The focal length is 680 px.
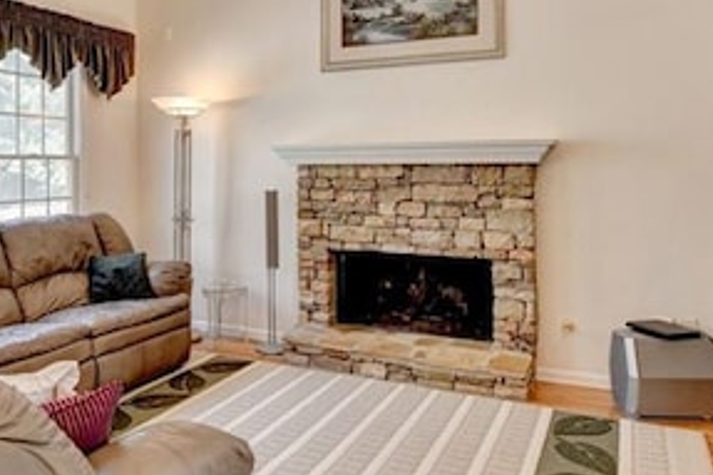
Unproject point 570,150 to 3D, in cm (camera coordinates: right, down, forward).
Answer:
(130, -57, 440)

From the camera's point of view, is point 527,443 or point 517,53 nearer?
point 527,443

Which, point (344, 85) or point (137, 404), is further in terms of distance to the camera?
point (344, 85)

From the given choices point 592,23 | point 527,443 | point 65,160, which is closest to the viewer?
point 527,443

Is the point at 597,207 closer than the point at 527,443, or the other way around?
the point at 527,443

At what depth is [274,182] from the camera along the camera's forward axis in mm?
5180

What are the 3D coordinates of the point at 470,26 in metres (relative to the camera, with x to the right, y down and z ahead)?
(0.74, -1.43, 4.53)

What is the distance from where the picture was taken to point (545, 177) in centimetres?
447

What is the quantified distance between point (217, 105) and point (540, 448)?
340cm

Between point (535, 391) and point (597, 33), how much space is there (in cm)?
220

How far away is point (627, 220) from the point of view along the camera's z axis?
14.2 ft

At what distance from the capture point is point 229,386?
4101 millimetres

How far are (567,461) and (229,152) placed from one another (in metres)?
3.26

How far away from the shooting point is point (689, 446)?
3508 mm

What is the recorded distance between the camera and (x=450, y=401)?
396cm

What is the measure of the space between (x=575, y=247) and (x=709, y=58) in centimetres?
132

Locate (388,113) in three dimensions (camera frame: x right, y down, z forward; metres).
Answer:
(0.21, -0.90, 4.79)

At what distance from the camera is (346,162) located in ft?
15.7

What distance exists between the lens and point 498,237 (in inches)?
176

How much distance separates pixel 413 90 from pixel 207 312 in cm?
239

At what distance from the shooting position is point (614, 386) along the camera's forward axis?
407cm

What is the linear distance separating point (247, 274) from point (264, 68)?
5.33ft

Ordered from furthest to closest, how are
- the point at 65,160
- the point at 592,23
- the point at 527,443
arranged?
the point at 65,160
the point at 592,23
the point at 527,443
